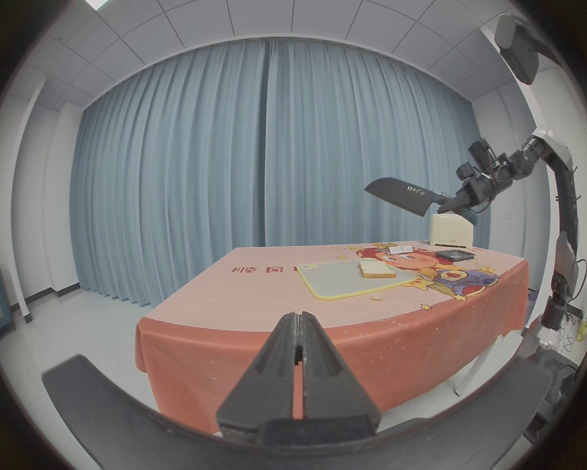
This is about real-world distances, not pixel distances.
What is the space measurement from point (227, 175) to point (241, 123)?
460mm

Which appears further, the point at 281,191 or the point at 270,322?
the point at 281,191

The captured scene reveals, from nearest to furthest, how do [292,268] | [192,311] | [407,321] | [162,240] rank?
[407,321] → [192,311] → [292,268] → [162,240]

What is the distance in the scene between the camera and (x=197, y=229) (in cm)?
121.5

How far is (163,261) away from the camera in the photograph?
120.5 centimetres

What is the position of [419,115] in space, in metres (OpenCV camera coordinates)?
(1.353, -1.267, 1.140)

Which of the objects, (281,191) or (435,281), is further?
(281,191)

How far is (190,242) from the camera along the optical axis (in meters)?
1.207

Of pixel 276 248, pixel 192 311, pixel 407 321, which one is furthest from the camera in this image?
pixel 276 248

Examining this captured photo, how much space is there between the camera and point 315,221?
1233 mm

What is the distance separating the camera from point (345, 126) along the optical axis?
3.782 ft

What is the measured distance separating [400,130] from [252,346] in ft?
6.061

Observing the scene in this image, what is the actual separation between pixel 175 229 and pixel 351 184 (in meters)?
1.547

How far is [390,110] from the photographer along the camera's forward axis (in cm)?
112.8

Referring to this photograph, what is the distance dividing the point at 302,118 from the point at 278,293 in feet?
4.561

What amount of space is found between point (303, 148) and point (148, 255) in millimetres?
1717

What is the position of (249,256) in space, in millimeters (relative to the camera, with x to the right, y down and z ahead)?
(-156, 80, 565)

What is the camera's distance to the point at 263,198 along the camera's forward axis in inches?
46.49

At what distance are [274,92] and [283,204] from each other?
0.991 m

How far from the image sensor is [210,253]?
121.6cm

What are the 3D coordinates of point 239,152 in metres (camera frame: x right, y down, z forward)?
(-0.420, -0.653, 1.132)

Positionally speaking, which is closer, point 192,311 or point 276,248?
point 192,311

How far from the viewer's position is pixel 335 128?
1153mm
